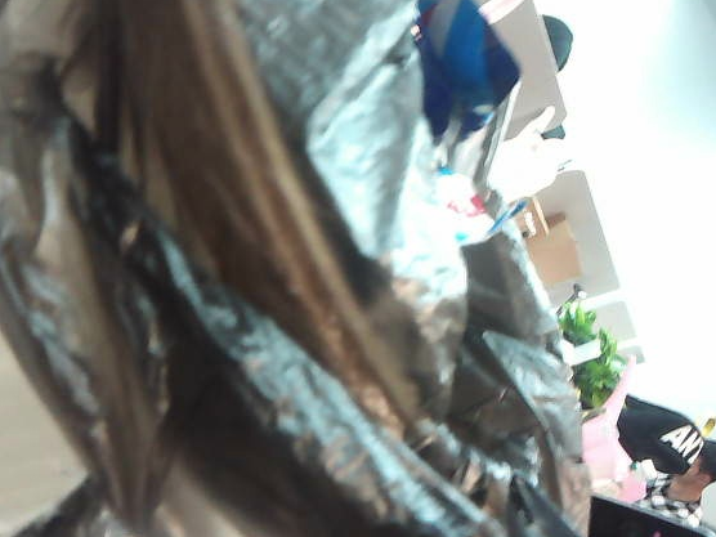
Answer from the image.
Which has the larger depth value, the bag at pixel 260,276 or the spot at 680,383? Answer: the spot at 680,383
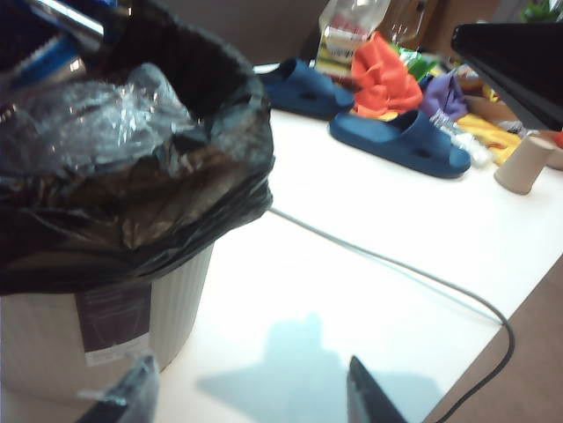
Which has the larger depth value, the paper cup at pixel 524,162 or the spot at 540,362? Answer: the spot at 540,362
